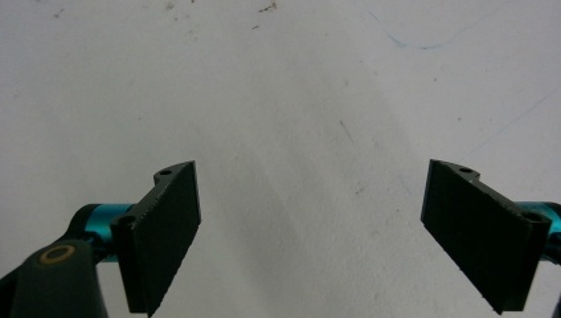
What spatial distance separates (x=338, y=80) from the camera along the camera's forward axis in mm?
189

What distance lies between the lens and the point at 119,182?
168 millimetres

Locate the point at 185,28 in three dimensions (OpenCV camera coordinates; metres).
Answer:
(-0.060, -0.084, 0.184)

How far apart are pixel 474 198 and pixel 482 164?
14.2cm

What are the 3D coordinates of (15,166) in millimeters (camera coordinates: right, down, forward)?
(-152, 4, 164)

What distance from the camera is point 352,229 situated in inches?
7.00

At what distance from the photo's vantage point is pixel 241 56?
0.185 m

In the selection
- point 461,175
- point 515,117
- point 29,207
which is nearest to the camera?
point 461,175

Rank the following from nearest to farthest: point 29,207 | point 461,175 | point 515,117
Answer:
point 461,175, point 29,207, point 515,117

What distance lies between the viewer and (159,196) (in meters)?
0.074

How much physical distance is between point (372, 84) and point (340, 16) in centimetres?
5.2

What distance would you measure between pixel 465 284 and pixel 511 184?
2.93 inches

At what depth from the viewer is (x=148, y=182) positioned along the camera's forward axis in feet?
0.557

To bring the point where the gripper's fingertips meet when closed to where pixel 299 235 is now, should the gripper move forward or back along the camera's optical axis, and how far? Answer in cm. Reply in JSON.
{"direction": "forward", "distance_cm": 6.2}

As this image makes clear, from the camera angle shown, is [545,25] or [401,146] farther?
[545,25]

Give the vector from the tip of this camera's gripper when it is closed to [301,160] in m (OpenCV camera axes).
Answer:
(0.005, -0.007, 0.068)

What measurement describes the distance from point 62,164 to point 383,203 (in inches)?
7.65

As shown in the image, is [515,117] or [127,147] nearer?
[127,147]

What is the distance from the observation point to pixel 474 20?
0.205 metres

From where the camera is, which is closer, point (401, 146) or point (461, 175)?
point (461, 175)

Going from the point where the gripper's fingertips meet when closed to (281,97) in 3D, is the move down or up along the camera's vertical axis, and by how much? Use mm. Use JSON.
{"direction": "up", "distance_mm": 48}

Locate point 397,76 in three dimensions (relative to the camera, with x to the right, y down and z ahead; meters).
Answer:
(0.080, -0.057, 0.194)

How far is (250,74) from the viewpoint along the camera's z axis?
184mm

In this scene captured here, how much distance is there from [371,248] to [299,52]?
13.4 cm

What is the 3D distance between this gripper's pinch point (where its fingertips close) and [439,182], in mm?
47

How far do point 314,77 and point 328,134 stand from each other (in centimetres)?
3.9

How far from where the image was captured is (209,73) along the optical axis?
182mm
